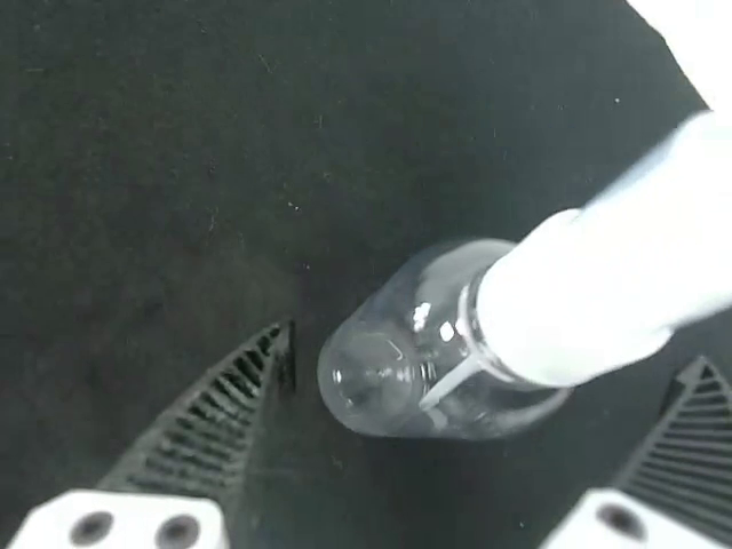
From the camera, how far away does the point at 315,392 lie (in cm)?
16.9

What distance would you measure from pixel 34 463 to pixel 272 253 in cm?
9.1

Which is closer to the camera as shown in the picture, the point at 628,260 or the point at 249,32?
the point at 628,260

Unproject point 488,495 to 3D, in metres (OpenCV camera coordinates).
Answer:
(0.044, 0.077, 0.176)

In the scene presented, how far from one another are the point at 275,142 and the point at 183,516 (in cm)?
14.0

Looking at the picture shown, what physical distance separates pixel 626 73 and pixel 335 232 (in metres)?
0.165

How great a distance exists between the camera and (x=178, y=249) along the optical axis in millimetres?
168

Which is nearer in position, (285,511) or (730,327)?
(285,511)

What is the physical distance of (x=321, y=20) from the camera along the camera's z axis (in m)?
0.209

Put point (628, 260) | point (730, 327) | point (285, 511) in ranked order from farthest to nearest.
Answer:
point (730, 327) > point (285, 511) > point (628, 260)

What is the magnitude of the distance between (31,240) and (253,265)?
6.6 centimetres

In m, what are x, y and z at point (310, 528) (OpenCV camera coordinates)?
(-0.015, 0.079, 0.159)

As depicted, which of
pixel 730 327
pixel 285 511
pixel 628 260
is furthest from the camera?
pixel 730 327

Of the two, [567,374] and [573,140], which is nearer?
[567,374]

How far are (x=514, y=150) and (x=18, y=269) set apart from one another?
0.183 metres

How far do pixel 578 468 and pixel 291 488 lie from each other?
0.338 feet

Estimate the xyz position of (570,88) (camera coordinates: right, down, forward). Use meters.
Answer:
(0.094, -0.080, 0.233)

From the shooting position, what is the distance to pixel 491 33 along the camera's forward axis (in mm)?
230

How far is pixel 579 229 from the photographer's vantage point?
6.8cm

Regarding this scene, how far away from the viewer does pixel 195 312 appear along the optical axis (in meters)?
0.163

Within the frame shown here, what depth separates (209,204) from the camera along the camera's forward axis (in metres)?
0.174

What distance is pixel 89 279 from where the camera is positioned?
159 mm

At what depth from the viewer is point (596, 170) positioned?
8.89 inches
